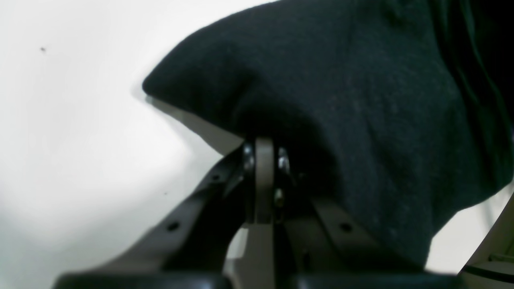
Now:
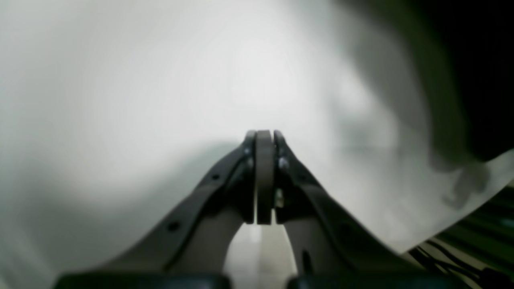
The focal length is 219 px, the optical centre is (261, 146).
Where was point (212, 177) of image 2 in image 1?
on the gripper
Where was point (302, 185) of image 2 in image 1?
on the gripper
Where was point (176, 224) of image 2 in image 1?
on the gripper
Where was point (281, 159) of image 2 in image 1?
on the gripper
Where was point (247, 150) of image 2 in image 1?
on the gripper
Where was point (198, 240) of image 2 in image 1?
on the gripper
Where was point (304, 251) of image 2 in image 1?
on the gripper
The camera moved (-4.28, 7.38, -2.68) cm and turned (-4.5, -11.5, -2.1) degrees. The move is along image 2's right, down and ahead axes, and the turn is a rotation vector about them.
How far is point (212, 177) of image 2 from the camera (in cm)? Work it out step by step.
Same point in image 1: it moves with the camera, so can't triangulate
Estimated depth ~ 8.7 cm
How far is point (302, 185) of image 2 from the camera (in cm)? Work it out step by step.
Same point in image 1: it moves with the camera, so can't triangulate
Estimated depth ~ 8.0 cm
